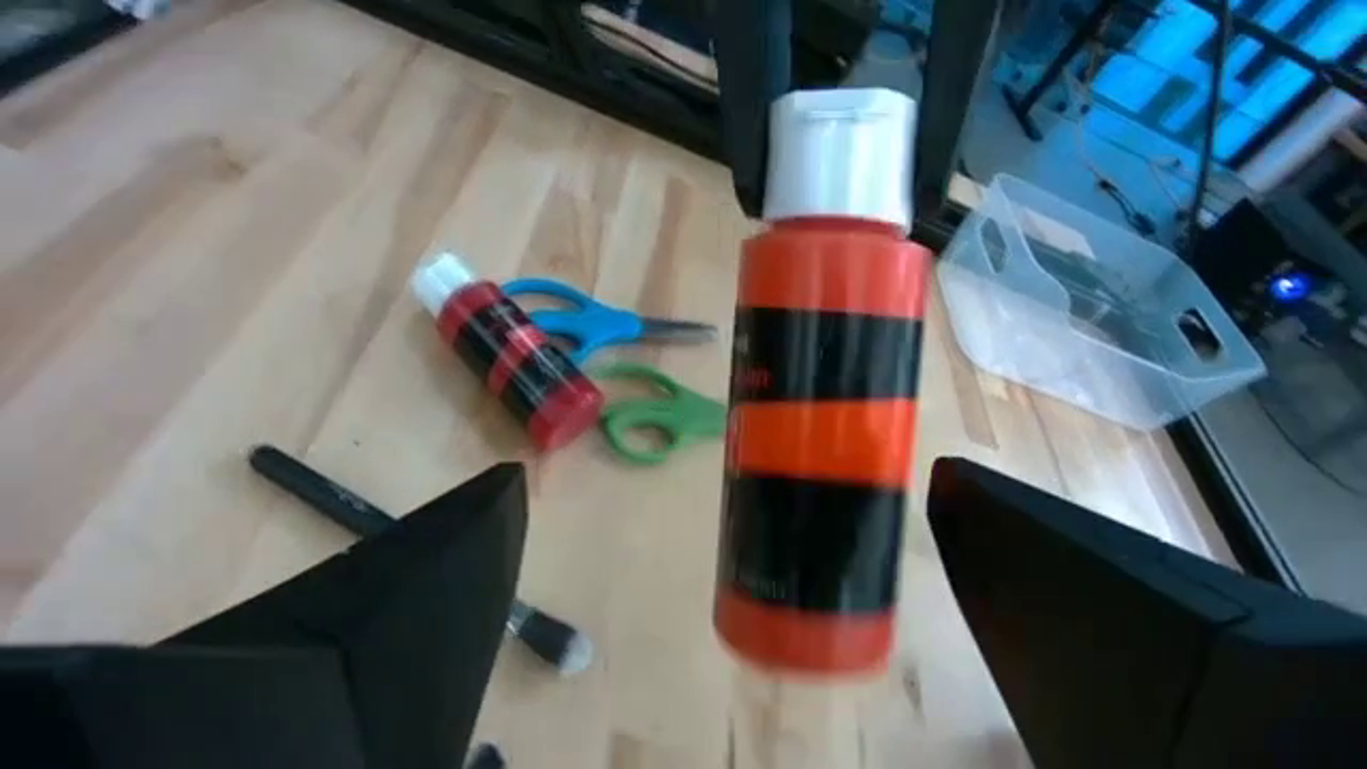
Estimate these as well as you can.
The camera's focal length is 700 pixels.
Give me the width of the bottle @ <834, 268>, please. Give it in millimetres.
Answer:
31 mm
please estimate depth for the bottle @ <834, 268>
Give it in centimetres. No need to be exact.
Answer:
11 cm
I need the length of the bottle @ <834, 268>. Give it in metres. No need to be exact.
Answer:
0.10 m
